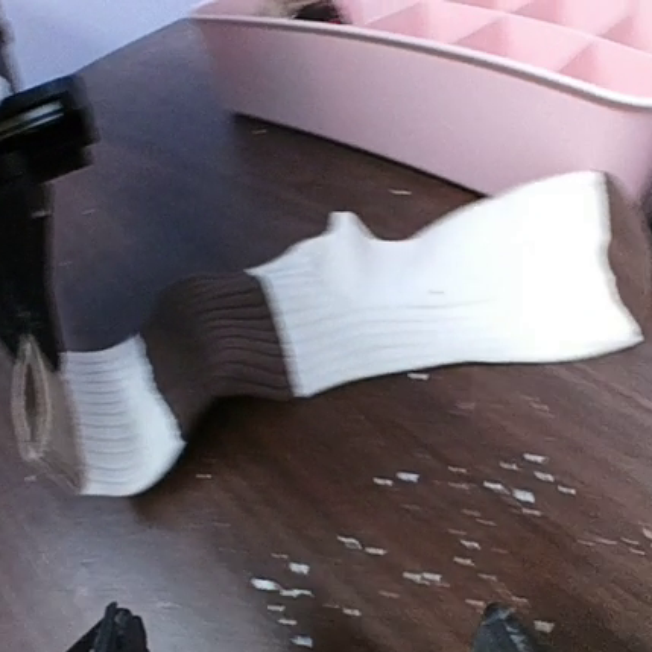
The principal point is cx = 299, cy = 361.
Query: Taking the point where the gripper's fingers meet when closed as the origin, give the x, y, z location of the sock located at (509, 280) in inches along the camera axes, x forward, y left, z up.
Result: (4.2, -3.4, 3.5)
